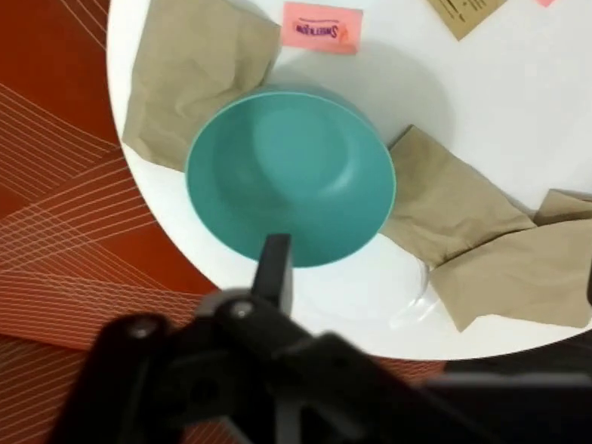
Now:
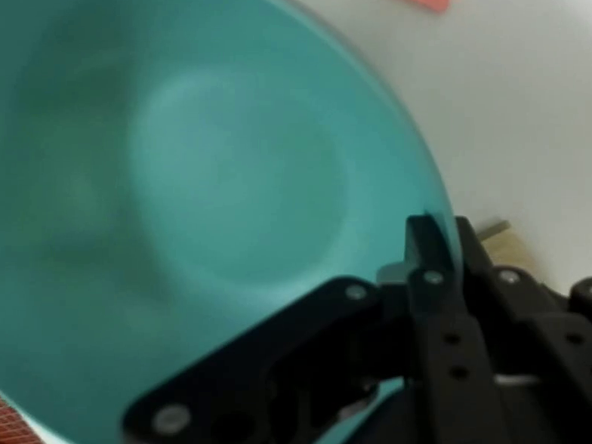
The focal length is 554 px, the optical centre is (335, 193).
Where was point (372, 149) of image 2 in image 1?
[345, 114]
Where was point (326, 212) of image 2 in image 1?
[336, 145]
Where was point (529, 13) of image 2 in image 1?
[388, 44]
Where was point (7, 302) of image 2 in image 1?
[225, 219]
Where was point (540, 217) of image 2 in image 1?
[423, 119]
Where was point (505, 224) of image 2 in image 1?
[411, 126]
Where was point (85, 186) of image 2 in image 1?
[236, 166]
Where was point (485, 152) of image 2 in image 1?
[392, 100]
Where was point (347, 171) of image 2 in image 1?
[339, 125]
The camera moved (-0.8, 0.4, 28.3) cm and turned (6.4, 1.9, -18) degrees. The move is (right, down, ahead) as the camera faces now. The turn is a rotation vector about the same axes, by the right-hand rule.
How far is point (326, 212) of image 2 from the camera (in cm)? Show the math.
Match in image 1: (336, 145)
Lens distortion: small
Corrected for the turn = (336, 145) rotated by (-6.4, -1.9, 18) degrees = (323, 206)
Parallax in y = 206 - 212 = -6 px, too small to triangulate
Depth by eye ≈ 20.8 cm
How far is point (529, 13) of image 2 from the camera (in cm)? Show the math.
Match in image 1: (388, 44)
Lens distortion: small
Corrected for the turn = (388, 44) rotated by (-6.4, -1.9, 18) degrees = (402, 128)
Parallax in x = 402 - 529 = -127 px
Pixels from centre = 402 - 335 = 67 px
Depth = (focal length · move right - pixels from centre · move ahead) / parallax = (554 · (-0.8) - 67 · 28.3) / (-127) = (-443.2 - 1896.1) / (-127) = -2339.3 / (-127) = 18.4 cm
